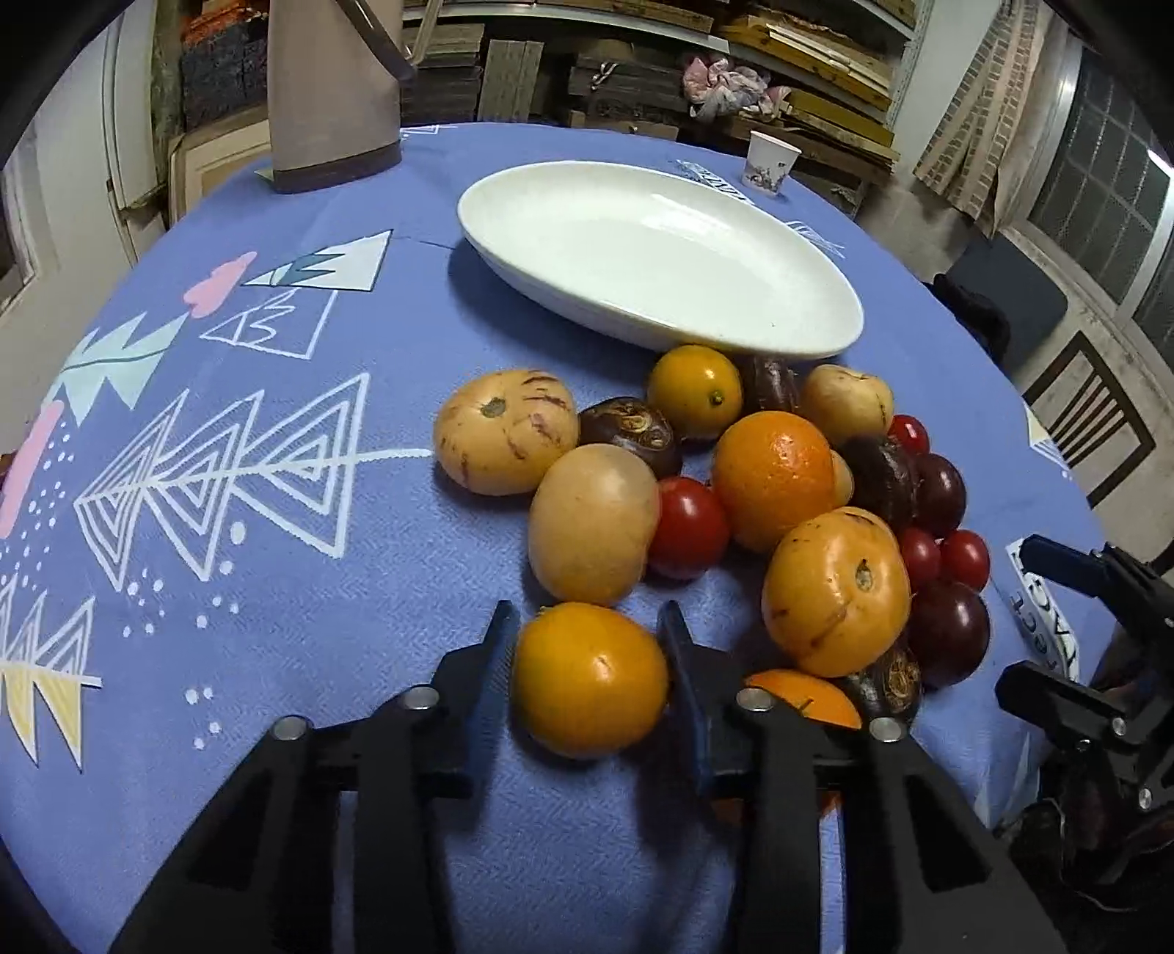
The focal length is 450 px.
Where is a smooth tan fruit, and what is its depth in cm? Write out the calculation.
Pixel: (595, 535)
Edges: (530, 509), (652, 539)
Apparent span = √((652 - 530)² + (539 - 509)²) = 126 px
True span ≈ 3.2 cm
Depth = focal length × true span / apparent span = 450 × 3.2 / 126 = 11.4 cm
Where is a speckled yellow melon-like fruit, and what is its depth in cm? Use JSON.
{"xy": [506, 431], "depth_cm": 12.6}
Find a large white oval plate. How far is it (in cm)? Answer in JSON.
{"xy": [661, 250], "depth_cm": 27.1}
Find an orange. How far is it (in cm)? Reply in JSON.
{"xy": [776, 480], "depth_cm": 12.3}
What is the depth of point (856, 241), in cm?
43.3
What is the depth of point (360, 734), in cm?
6.8
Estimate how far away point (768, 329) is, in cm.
23.1
